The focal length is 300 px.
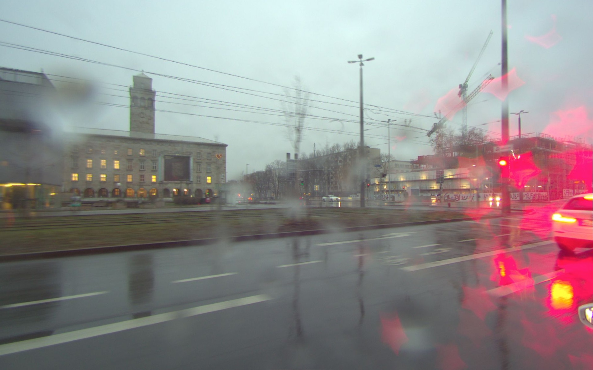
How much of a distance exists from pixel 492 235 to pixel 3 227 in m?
24.7

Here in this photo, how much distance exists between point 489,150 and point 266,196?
34819 millimetres

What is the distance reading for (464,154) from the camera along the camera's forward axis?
20.9 meters

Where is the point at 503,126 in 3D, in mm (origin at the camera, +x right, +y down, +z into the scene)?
(13091, -3745, 19425)

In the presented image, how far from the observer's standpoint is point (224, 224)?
36.9 feet

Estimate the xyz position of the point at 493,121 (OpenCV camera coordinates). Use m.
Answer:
(12.64, -4.11, 19.72)

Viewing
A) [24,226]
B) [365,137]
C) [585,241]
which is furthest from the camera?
[365,137]

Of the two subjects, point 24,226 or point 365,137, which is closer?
point 24,226

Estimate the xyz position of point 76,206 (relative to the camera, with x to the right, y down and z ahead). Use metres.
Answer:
(-23.12, 1.93, 31.65)

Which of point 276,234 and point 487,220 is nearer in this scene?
point 276,234

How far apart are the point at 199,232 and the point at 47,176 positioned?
1342 inches

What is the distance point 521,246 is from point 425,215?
271 inches

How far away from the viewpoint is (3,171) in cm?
2967

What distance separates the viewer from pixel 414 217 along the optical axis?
46.1 feet

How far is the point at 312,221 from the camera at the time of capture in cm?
1229

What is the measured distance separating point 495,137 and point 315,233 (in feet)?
53.2

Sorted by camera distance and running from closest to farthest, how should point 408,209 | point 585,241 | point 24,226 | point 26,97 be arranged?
point 585,241 < point 24,226 < point 408,209 < point 26,97

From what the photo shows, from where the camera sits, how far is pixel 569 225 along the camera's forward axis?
7.10 metres

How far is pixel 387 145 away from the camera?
1109 inches

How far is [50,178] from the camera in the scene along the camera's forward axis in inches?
1350

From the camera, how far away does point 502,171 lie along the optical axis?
1960 centimetres

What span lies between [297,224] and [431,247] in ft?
16.7
